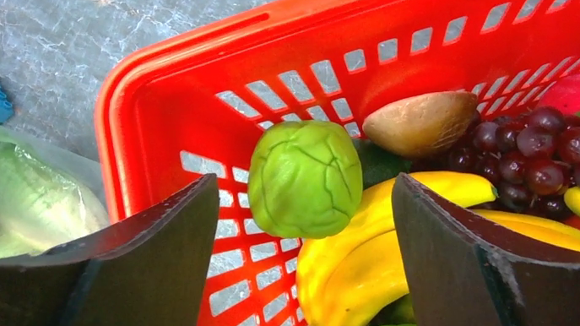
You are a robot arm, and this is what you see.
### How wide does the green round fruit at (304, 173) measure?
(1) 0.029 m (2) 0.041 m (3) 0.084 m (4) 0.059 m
4

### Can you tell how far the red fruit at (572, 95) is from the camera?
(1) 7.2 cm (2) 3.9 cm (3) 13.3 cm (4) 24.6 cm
4

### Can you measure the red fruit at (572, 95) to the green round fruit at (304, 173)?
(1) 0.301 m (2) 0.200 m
2

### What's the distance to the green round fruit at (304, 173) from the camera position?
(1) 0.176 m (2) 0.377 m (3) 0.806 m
1

